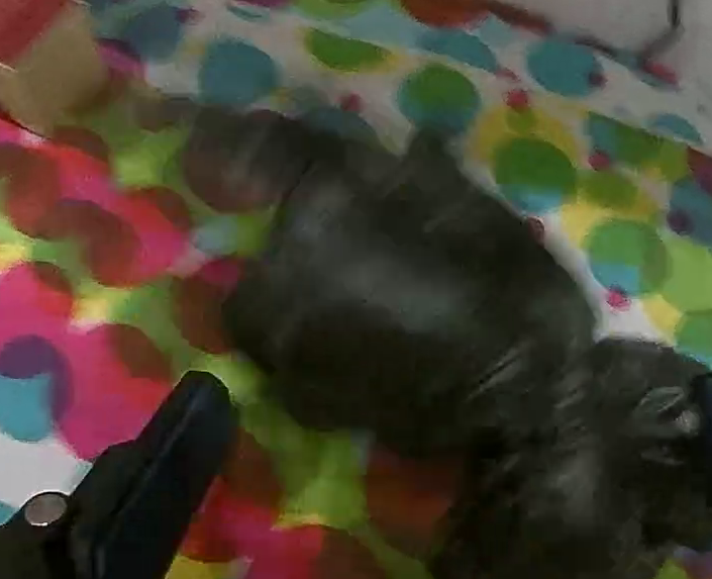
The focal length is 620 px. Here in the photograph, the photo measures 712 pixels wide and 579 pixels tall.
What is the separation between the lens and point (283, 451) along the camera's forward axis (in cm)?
12.8

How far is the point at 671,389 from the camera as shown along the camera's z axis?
9.7 cm

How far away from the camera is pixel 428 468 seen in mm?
128

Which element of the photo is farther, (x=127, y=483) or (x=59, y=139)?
(x=59, y=139)

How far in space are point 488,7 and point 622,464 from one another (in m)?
0.152

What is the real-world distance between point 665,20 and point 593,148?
0.054m

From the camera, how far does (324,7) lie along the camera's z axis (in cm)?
18.1

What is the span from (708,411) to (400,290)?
0.056 meters

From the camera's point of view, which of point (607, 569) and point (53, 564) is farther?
point (607, 569)

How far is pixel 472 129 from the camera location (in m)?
0.166

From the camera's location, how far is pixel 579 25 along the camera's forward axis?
0.183 meters

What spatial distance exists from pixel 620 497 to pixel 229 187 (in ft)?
0.371

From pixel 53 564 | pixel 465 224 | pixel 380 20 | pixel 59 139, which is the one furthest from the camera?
pixel 380 20

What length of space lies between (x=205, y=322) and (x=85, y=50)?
83 mm

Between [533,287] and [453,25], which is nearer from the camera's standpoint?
[533,287]

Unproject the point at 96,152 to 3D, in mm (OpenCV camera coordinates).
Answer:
(-71, -34, 155)

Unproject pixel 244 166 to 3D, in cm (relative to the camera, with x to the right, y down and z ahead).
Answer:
(-2.9, -3.0, 15.5)

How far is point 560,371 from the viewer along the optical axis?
0.101 meters

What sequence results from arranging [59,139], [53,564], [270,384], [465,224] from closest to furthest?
1. [53,564]
2. [465,224]
3. [270,384]
4. [59,139]

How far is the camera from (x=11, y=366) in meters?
0.129

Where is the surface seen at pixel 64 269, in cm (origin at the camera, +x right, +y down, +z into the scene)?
(-7.2, -0.3, 14.0)

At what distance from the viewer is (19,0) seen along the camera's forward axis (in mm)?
139

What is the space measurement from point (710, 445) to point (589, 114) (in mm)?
114
